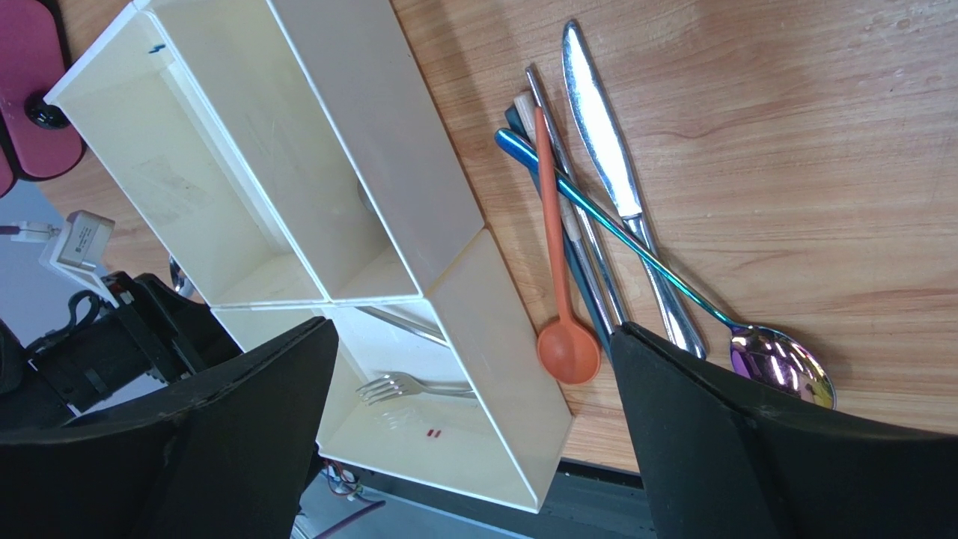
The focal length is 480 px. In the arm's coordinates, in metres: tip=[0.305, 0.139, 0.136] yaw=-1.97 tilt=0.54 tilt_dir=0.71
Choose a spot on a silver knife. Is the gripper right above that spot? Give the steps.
Silver knife: at (596, 124)
Where the gripper would land: (591, 169)
Offset right in the picture ≈ 0.000 m
Offset up in the picture ≈ 0.023 m
Picture right, in the arm's axes = (cos(yaw), sin(yaw)) = (cos(-1.97), sin(-1.97)) = (-0.389, -0.921)
Picture up, in the arm's axes = (-sin(yaw), cos(yaw)) = (0.921, -0.389)
Move = offset right * picture right + offset up * picture up = 0.000 * (-0.389, -0.921) + 0.023 * (0.921, -0.389) = (0.021, -0.009) m
Target = tip + move = (0.305, 0.139) + (0.021, -0.009) = (0.326, 0.130) m
Distance to move = sqrt(0.021^2 + (-0.009)^2) = 0.023 m
Lined up (within 0.02 m)? 0.023 >= 0.02, so no
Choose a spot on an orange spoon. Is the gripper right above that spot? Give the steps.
Orange spoon: at (566, 346)
Where the gripper would land: (591, 169)
Offset right in the picture ≈ 0.003 m
Offset up in the picture ≈ -0.117 m
Picture right, in the arm's axes = (cos(yaw), sin(yaw)) = (cos(-1.97), sin(-1.97)) = (-0.389, -0.921)
Picture up, in the arm's axes = (-sin(yaw), cos(yaw)) = (0.921, -0.389)
Move = offset right * picture right + offset up * picture up = 0.003 * (-0.389, -0.921) + (-0.117) * (0.921, -0.389) = (-0.109, 0.043) m
Target = tip + move = (0.305, 0.139) + (-0.109, 0.043) = (0.196, 0.182) m
Distance to move = sqrt((-0.109)^2 + 0.043^2) = 0.117 m
Lined up (within 0.02 m)? 0.117 >= 0.02, so no
